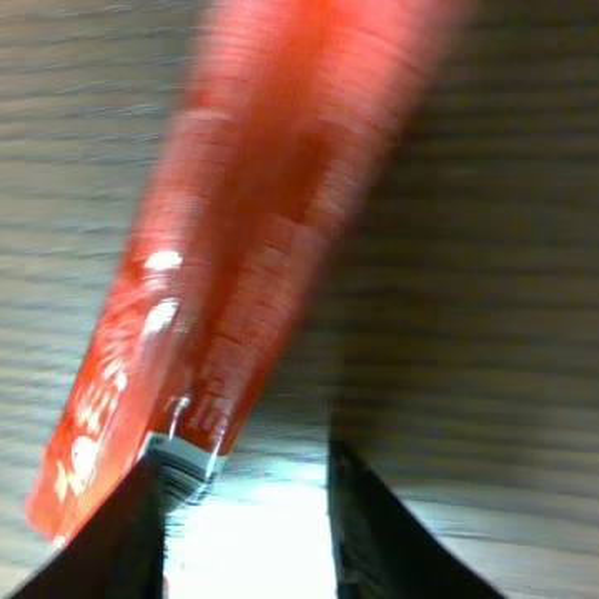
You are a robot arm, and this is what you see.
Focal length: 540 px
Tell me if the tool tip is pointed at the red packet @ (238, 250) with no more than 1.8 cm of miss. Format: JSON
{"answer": false}
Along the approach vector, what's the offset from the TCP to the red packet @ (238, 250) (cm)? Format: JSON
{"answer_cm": 0.9}
